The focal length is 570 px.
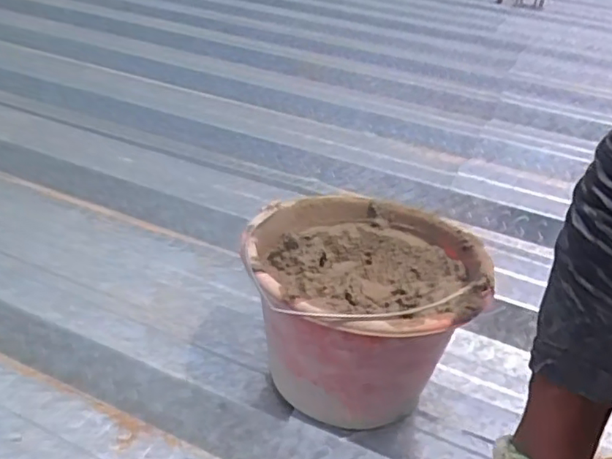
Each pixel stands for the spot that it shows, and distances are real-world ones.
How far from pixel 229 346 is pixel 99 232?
14.26 inches

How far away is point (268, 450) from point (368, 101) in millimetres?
1113

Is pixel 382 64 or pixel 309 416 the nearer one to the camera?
pixel 309 416

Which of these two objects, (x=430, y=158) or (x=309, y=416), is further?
(x=430, y=158)

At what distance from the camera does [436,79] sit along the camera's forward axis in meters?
1.729

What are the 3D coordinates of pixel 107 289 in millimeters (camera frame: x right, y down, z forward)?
(-241, 73, 698)

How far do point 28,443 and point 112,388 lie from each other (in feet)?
0.298

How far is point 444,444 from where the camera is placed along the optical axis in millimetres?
549

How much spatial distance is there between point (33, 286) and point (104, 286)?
3.21 inches

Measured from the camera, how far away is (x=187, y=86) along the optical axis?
149.8 cm

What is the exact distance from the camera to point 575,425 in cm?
31.7

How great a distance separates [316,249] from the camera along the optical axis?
584 mm

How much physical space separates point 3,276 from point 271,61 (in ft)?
3.980

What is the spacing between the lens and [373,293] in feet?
1.746

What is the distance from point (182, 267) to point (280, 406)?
325 mm

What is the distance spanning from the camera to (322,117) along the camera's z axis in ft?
4.526

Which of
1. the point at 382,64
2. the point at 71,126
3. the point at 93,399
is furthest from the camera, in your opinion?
the point at 382,64

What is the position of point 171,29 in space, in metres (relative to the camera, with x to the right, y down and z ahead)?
(-0.462, -0.687, 1.972)

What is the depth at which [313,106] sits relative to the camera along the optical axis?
141.2 centimetres

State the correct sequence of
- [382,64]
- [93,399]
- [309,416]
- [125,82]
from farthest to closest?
1. [382,64]
2. [125,82]
3. [93,399]
4. [309,416]

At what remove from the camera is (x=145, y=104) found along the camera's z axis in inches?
50.03

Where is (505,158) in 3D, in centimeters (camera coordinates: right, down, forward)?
(44.4, -15.8, 127.6)

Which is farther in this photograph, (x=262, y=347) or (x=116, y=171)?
(x=116, y=171)
